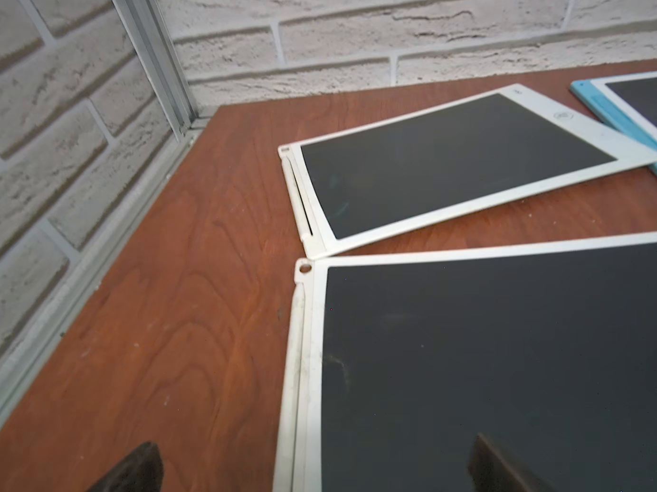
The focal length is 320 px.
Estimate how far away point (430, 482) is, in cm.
13.0
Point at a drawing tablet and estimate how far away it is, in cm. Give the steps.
Position in the image: (382, 179)
Endpoints: (292, 204), (590, 119)
Size in the image = sqrt((590 - 292)^2 + (204 - 119)^2) = 310 px
Actual size ≈ 24.8 cm
Distance = focal length * actual size / size in the image = 320 * 24.8 / 310 = 25.6 cm
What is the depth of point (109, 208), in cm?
34.9
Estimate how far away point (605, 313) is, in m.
0.16
